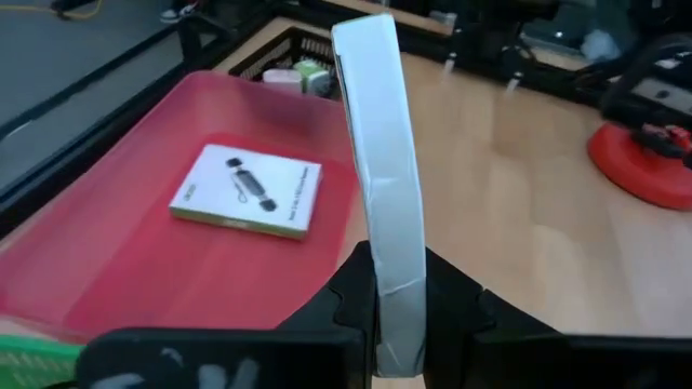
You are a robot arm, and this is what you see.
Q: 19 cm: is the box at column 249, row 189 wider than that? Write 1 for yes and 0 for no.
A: 0
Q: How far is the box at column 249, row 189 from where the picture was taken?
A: 32.0 cm.
